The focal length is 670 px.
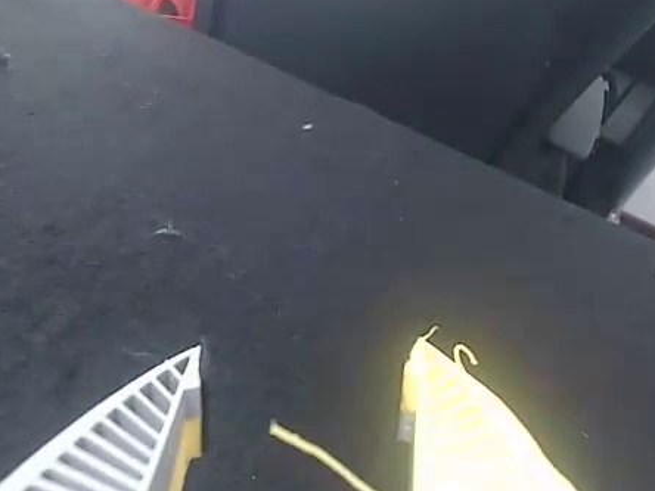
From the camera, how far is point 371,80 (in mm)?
778

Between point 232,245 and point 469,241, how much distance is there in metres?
0.157

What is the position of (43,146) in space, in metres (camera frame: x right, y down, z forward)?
(-0.163, -0.057, 0.375)

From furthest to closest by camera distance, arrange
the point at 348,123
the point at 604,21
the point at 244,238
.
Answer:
the point at 604,21
the point at 348,123
the point at 244,238

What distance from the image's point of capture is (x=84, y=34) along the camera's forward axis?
476mm

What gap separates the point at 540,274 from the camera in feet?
1.400

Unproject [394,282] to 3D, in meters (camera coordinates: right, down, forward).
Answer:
(0.038, 0.021, 0.381)

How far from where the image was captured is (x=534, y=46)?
0.690m

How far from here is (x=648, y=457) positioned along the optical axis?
343 millimetres

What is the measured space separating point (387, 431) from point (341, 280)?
0.092 m

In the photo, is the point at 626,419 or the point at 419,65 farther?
the point at 419,65

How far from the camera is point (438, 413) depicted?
11.1cm

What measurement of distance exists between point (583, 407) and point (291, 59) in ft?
1.863

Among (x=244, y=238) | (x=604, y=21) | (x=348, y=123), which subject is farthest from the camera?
(x=604, y=21)

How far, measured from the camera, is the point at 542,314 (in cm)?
39.9

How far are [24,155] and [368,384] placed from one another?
22.6 cm

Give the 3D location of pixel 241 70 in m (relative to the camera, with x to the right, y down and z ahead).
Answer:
(-0.065, -0.133, 0.503)

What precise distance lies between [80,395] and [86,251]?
0.277ft

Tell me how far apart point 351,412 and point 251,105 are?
249 mm

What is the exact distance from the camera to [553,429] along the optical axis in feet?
1.108

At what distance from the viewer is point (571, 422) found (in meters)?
0.345

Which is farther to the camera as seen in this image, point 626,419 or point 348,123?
point 348,123

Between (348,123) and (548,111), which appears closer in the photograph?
(348,123)
